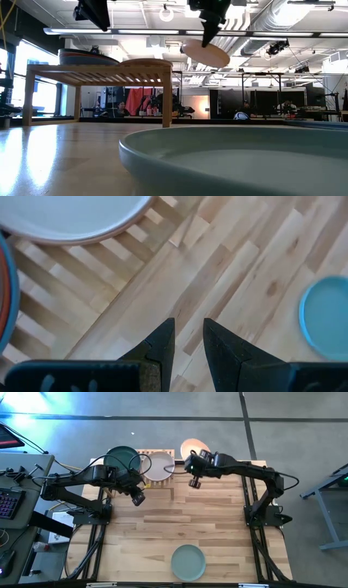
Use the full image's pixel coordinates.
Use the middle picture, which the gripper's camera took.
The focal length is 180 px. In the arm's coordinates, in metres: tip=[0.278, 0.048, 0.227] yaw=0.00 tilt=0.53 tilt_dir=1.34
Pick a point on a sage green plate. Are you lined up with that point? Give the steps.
Sage green plate: at (326, 324)
Where the gripper would land: (164, 325)
Offset right in the image ≈ 0.368 m
Offset up in the image ≈ 0.001 m
Image right, in the arm's axes = (cos(yaw), sin(yaw)) = (cos(0.00), sin(0.00)) = (1.000, 0.000)
Image up, in the arm's axes = (-sin(yaw), cos(yaw)) = (0.000, 1.000)
Move = offset right × image right + offset up × image up = 0.368 × (1.000, 0.000) + 0.001 × (0.000, 1.000) = (0.368, 0.001) m
Target = tip + move = (0.278, 0.048) + (0.368, 0.001) = (0.646, 0.049) m
Length of the move = √(0.368² + 0.001²) = 0.368 m
Lined up (within 0.02 m)? 0.368 ≥ 0.02, so no
